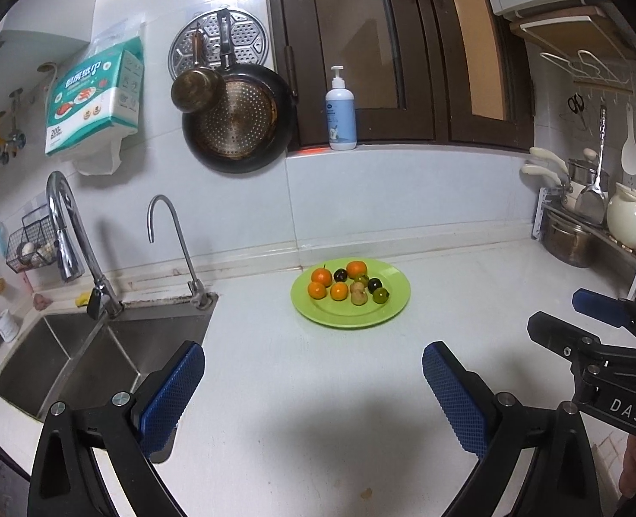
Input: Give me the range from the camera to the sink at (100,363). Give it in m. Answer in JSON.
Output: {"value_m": 0.380}
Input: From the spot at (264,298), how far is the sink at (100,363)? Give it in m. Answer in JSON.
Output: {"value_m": 0.395}
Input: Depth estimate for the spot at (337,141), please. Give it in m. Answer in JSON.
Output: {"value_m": 0.507}
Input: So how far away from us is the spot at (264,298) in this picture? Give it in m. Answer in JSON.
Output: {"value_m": 0.507}
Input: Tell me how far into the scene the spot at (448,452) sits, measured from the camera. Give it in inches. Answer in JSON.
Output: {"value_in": 8.0}
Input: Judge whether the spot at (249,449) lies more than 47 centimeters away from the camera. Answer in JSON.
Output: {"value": false}
